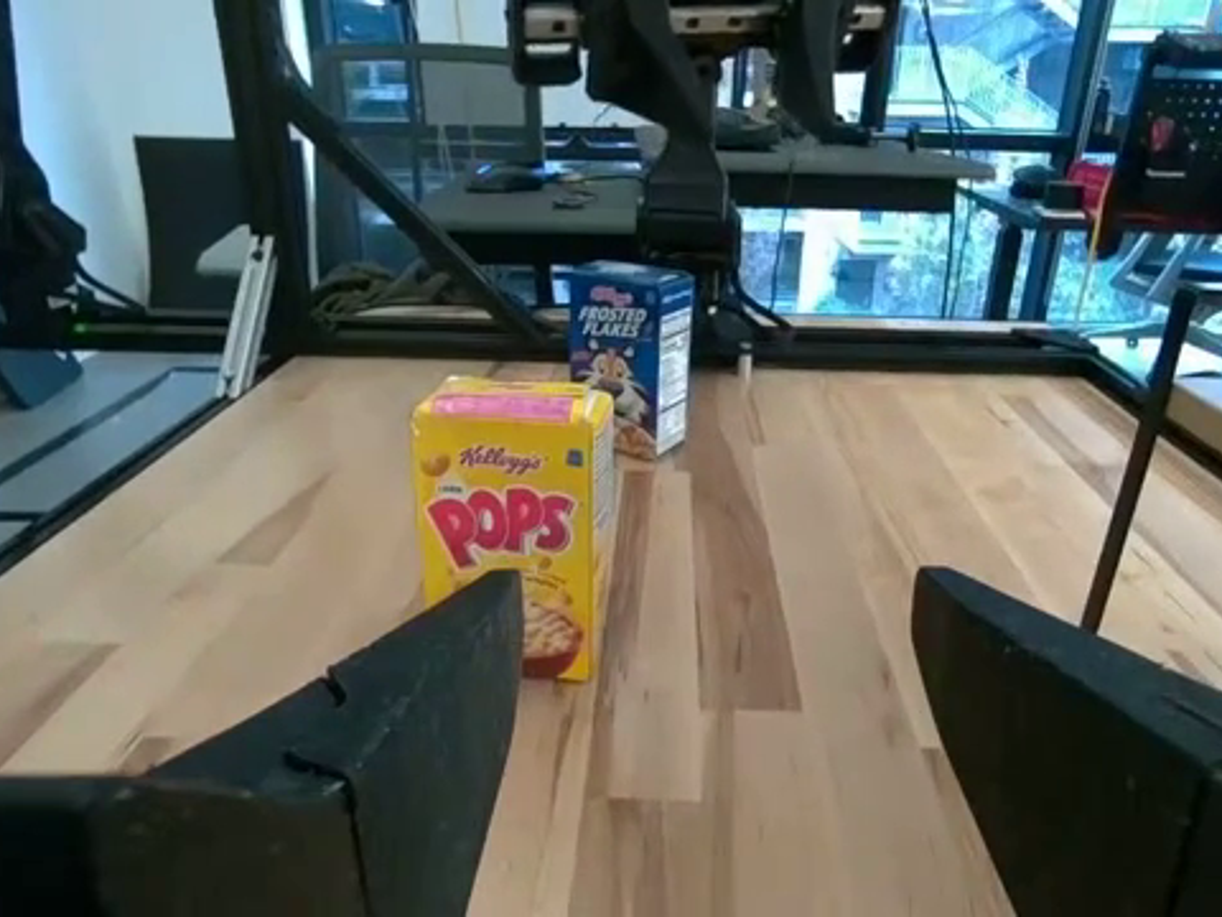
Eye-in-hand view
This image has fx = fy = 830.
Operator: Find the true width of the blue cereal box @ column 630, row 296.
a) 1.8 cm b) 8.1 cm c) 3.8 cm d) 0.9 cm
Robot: b
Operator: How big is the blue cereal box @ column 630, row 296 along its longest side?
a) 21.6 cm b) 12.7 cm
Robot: b
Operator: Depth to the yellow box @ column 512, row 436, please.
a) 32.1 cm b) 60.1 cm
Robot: a
